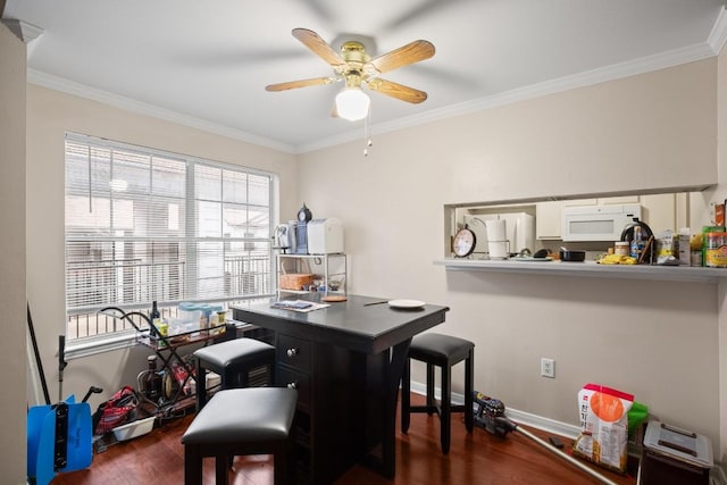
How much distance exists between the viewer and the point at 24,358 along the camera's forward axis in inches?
67.2

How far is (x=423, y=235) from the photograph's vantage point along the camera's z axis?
3098 millimetres

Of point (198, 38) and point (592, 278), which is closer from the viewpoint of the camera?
point (198, 38)

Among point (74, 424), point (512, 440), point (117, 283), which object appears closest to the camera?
point (74, 424)

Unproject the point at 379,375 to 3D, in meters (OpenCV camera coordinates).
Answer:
(0.10, 0.82, 2.06)

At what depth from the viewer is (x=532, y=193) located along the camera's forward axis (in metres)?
2.54

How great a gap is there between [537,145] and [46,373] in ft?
12.8

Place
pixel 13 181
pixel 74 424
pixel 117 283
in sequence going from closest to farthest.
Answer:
pixel 13 181 → pixel 74 424 → pixel 117 283

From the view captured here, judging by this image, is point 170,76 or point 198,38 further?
point 170,76

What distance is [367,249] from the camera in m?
3.50

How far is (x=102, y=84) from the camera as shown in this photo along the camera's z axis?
8.18 ft

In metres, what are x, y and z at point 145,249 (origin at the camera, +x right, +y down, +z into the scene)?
(-1.94, 0.06, 2.99)

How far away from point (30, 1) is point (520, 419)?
3.91 meters

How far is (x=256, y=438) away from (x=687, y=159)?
9.11ft

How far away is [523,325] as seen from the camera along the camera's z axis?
2.61 meters

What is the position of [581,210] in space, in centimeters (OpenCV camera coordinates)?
(159, -23, 245)

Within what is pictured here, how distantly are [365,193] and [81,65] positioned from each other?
7.81ft

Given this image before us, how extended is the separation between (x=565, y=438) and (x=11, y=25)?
417 centimetres

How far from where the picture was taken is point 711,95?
1978 mm

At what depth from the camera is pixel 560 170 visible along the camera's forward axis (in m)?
2.43

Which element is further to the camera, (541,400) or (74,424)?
(541,400)

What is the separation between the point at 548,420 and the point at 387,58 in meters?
2.69

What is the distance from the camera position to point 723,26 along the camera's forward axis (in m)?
1.77
